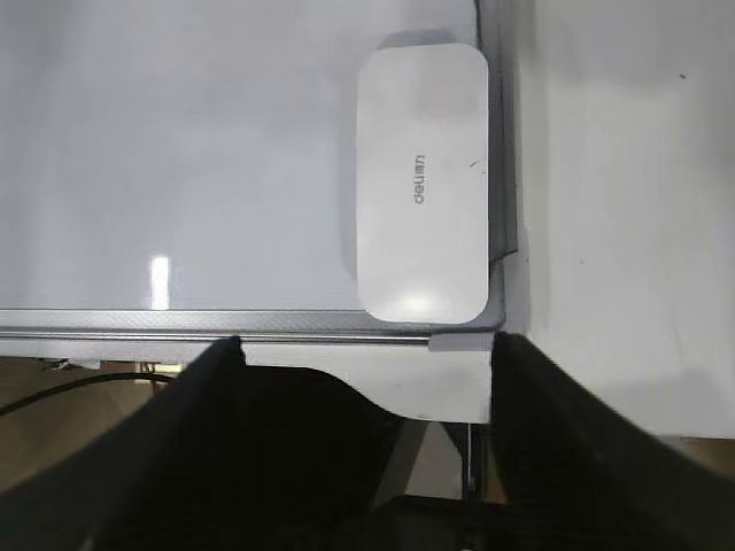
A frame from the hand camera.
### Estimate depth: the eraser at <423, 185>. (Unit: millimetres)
253 mm, roughly.

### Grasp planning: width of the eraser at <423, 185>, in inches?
Approximately 2.3 in.

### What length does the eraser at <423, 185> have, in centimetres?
I'd say 12.9 cm.

